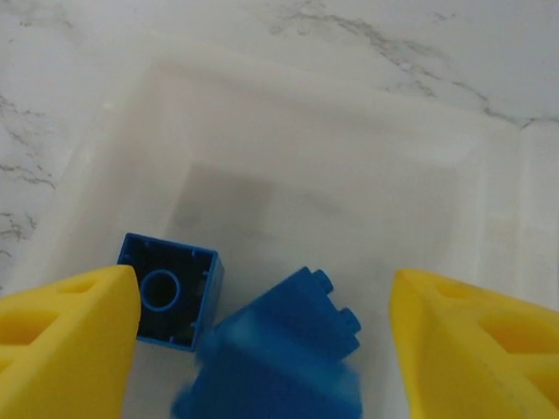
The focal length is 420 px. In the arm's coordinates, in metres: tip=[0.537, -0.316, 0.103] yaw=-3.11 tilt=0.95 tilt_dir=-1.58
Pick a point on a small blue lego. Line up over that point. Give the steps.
Small blue lego: pixel (258, 375)
Where the gripper would land: (256, 309)
Offset right in the picture ≈ 0.000 m
Offset up in the picture ≈ -0.018 m
Picture right, in the arm's axes = (cos(yaw), sin(yaw)) = (cos(-3.11), sin(-3.11)) = (-1.000, -0.032)
Picture up, in the arm's axes = (-sin(yaw), cos(yaw)) = (0.032, -1.000)
Move = offset right × picture right + offset up × picture up = 0.000 × (-1.000, -0.032) + (-0.018) × (0.032, -1.000) = (-0.001, 0.018) m
New position = tip + move = (0.537, -0.316) + (-0.001, 0.018) = (0.536, -0.298) m
Length of the move = √((-0.001)² + 0.018²) = 0.018 m
Already lined up (within 0.02 m)? 0.018 < 0.02, so yes
